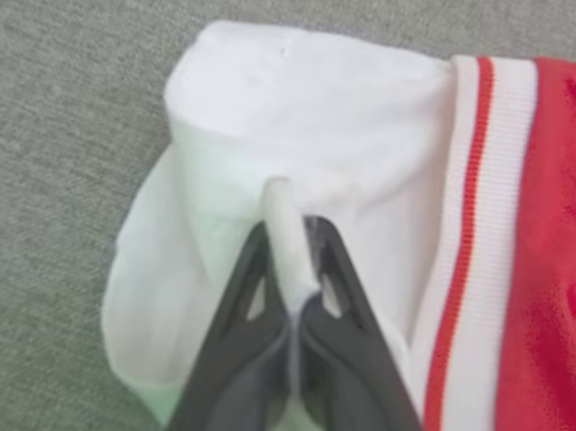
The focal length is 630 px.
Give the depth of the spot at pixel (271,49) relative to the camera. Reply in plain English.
The z-distance from the camera to the spot at pixel (271,49) is 13.7 cm.
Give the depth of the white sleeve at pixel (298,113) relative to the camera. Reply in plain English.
The z-distance from the camera to the white sleeve at pixel (298,113) is 13.2 cm.
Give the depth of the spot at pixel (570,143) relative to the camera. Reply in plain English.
The z-distance from the camera to the spot at pixel (570,143) is 14.4 cm.
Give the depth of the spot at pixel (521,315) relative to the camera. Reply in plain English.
The z-distance from the camera to the spot at pixel (521,315) is 12.8 cm.
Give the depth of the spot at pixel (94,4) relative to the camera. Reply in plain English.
The z-distance from the camera to the spot at pixel (94,4) is 13.7 cm.
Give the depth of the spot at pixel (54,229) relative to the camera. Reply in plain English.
The z-distance from the camera to the spot at pixel (54,229) is 12.0 cm.
